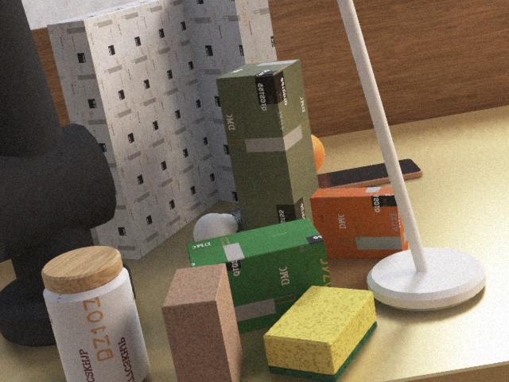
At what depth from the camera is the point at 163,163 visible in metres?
0.994

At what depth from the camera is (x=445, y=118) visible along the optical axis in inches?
52.16

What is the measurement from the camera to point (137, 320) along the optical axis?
669 mm

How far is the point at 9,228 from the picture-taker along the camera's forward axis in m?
0.731

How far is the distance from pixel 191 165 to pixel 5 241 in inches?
14.06

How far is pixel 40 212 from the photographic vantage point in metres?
0.744

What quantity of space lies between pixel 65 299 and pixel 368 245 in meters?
0.341

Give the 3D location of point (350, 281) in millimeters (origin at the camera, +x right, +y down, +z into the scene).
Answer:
(96, 91, 799)

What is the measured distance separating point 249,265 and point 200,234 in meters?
0.202

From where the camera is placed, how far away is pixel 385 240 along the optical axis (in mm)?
829

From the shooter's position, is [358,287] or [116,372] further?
[358,287]

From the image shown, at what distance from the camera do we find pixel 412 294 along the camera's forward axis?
2.339 ft

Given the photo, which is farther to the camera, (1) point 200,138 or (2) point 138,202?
(1) point 200,138

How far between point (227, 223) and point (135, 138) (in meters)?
0.150

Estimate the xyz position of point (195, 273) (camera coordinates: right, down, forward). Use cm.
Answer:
(-4.8, 6.7, 65.2)

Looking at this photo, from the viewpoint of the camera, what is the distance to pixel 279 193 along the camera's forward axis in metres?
0.896
